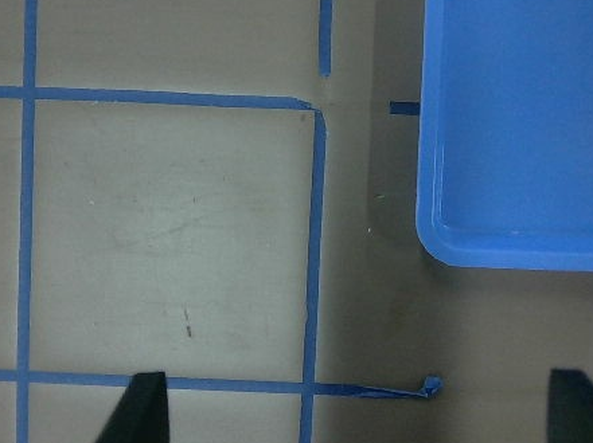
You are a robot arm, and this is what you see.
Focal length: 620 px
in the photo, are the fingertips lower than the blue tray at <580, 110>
Yes.
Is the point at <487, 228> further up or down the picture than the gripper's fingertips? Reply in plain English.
In the picture, the point at <487, 228> appears further up.
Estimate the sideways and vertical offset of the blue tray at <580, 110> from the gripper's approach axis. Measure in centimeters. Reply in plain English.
Go 20.8 centimetres right and 5.6 centimetres up.
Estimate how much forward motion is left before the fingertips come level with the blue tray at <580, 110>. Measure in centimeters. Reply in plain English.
Around 35.8 centimetres forward.
